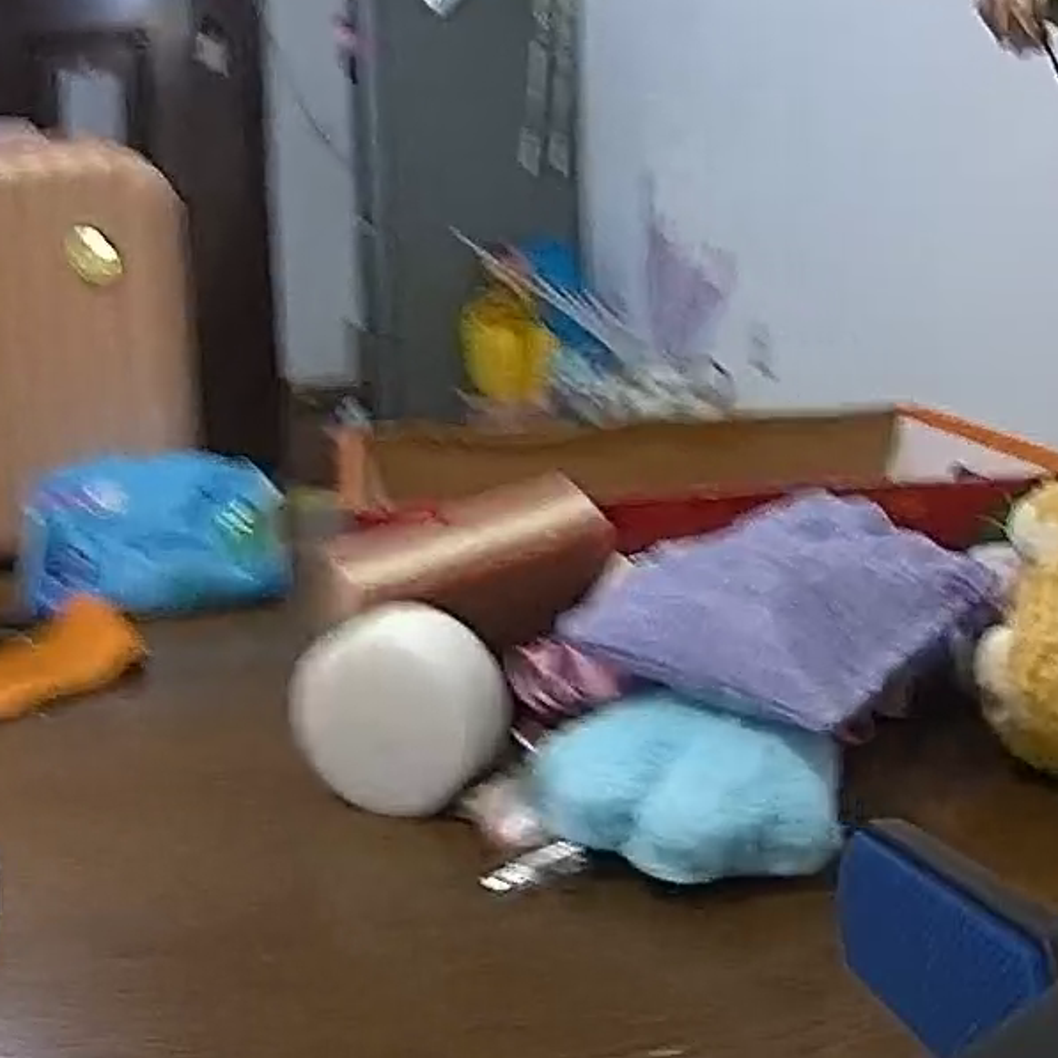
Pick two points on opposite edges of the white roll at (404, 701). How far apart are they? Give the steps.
True span ≈ 6.7 cm
Edges: (322, 783), (474, 632)
Span in the image = √((474 − 322)² + (783 − 632)²) = 214 px
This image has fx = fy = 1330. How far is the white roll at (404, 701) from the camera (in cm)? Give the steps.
Depth = focal length × true span / span in the image = 1330 × 6.7 / 214 = 41.6 cm
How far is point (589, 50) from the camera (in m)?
3.118
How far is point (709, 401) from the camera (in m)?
2.358
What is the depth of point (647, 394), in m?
2.313
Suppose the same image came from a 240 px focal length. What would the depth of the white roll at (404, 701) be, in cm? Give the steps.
Depth = focal length × true span / span in the image = 240 × 6.7 / 214 = 7.5 cm
